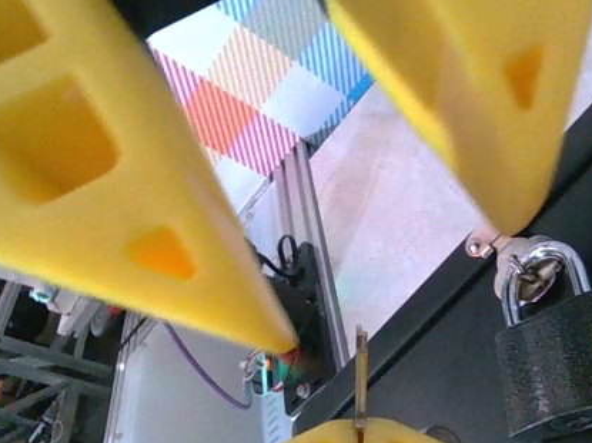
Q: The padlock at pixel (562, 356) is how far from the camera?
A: Approx. 5.0 inches
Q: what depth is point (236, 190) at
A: Approx. 34.4 inches
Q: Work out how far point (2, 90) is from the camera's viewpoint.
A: Approx. 2.2 inches
